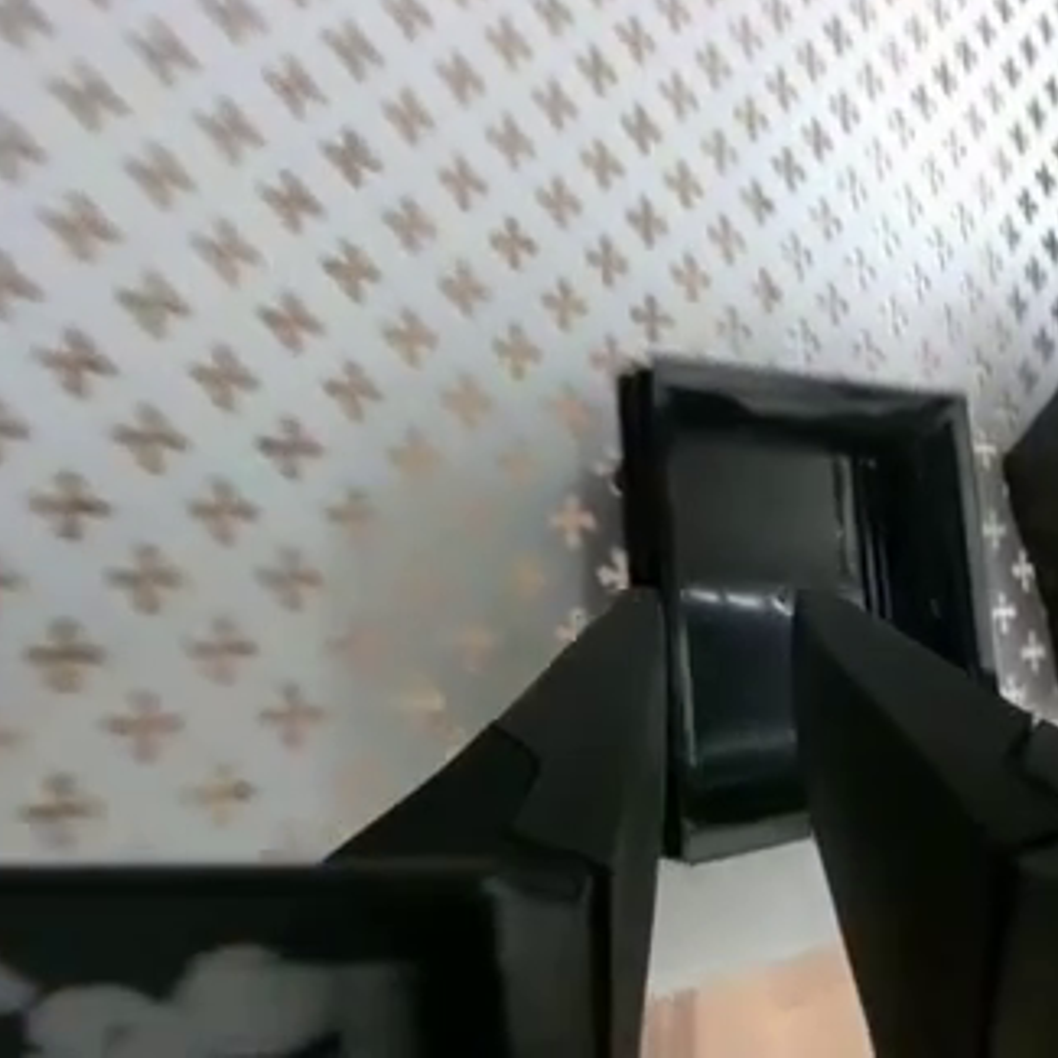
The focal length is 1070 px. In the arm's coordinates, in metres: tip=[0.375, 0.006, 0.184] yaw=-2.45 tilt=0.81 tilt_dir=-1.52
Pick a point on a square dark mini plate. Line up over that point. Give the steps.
Square dark mini plate: at (795, 476)
Where the gripper would land: (555, 669)
Gap right in the picture ≈ 0.033 m
Gap up in the picture ≈ 0.029 m
Picture right, in the arm's axes = (cos(yaw), sin(yaw)) = (cos(-2.45), sin(-2.45)) = (-0.770, -0.638)
Picture up, in the arm's axes = (-sin(yaw), cos(yaw)) = (0.638, -0.770)
Move = gap right × picture right + gap up × picture up = 0.033 × (-0.770, -0.638) + 0.029 × (0.638, -0.770) = (-0.007, -0.043) m
Goal = tip + move = (0.375, 0.006) + (-0.007, -0.043) = (0.368, -0.037) m
Length of the move = √((-0.007)² + (-0.043)²) = 0.044 m
Already lined up (within 0.02 m)? 0.044 ≥ 0.02, so no
